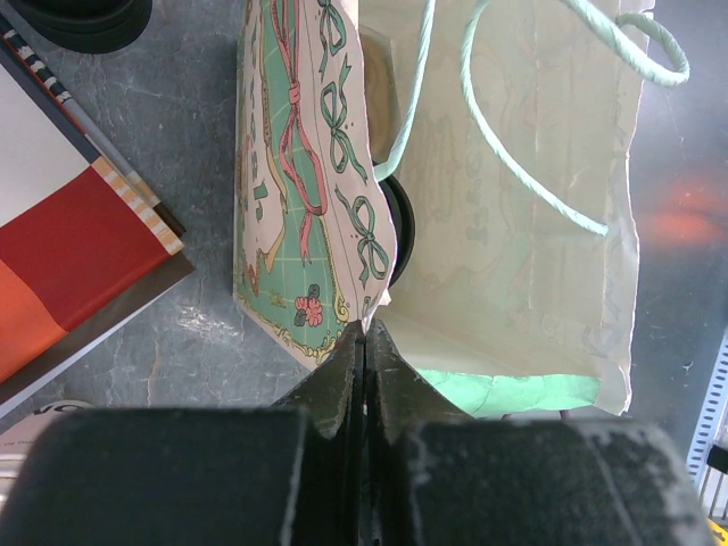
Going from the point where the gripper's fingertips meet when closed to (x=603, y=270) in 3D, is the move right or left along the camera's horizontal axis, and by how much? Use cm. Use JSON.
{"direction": "right", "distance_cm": 10.7}

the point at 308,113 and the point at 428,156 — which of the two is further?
the point at 428,156

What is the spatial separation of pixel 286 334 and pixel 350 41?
0.453ft

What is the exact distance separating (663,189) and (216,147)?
48.7cm

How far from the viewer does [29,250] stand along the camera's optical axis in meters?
0.318

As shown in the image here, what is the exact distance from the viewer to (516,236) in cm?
24.8

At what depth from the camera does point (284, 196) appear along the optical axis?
219 mm

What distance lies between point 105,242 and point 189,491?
0.355 metres

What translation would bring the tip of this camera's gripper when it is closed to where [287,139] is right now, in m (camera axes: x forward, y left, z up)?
(0.058, 0.037, 0.082)

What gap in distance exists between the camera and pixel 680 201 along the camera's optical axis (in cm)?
52.2

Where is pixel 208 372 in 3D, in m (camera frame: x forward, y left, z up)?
(0.373, 0.136, -0.082)

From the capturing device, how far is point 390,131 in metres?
0.365

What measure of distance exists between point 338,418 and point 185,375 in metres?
0.334

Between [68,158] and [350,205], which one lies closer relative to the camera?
[350,205]

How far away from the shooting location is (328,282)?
0.585ft

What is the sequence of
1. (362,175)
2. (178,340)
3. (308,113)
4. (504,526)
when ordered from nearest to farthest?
1. (504,526)
2. (362,175)
3. (308,113)
4. (178,340)

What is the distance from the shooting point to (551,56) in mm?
218

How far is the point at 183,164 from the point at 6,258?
0.460 feet

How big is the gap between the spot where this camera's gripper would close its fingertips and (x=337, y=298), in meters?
0.026

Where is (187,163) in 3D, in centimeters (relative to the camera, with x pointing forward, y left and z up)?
(35.0, 14.4, 8.8)

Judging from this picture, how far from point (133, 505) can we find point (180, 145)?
14.26 inches

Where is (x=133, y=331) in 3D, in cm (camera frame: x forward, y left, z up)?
(35.1, 18.8, -4.5)

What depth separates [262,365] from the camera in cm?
38.7

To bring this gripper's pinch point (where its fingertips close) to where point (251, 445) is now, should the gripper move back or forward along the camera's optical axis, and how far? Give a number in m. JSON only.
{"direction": "back", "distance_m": 0.116}

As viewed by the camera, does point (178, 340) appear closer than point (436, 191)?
No

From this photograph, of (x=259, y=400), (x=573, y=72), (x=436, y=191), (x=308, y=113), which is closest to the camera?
(x=308, y=113)

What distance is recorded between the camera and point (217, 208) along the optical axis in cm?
36.1
